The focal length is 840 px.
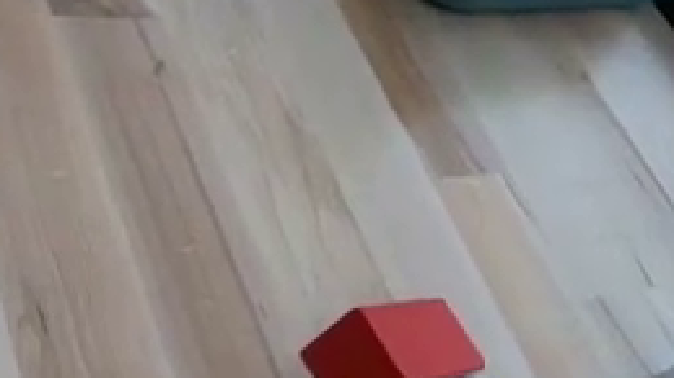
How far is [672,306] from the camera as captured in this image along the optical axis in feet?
1.178

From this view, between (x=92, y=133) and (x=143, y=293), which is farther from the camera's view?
(x=92, y=133)

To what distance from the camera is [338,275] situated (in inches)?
11.39

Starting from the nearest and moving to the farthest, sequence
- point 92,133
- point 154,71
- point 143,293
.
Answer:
point 143,293
point 92,133
point 154,71

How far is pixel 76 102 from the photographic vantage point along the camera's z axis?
11.22 inches

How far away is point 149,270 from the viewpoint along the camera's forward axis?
25.6cm

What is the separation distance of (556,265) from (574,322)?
0.026 meters

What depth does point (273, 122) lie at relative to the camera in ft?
1.055

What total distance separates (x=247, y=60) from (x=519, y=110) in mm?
131

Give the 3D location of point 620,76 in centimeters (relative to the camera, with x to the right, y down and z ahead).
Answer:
(14.0, -5.5, 45.5)

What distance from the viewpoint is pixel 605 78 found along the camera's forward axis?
0.447 m

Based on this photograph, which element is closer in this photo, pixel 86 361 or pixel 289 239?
pixel 86 361

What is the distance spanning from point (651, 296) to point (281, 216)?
163mm

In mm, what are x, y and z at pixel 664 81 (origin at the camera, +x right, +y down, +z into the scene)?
(167, -54, 471)

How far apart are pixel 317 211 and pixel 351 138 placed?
0.044m

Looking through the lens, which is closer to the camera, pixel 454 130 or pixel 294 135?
pixel 294 135

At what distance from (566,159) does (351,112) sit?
0.351 ft

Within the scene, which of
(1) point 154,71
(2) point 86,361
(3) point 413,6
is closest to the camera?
(2) point 86,361

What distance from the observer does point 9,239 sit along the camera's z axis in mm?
240

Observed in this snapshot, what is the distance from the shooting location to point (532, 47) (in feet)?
1.426

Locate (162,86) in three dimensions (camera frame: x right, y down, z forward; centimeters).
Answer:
(-6.4, -3.7, 30.7)

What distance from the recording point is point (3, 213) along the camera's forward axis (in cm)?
24.4

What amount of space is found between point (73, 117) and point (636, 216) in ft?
0.806
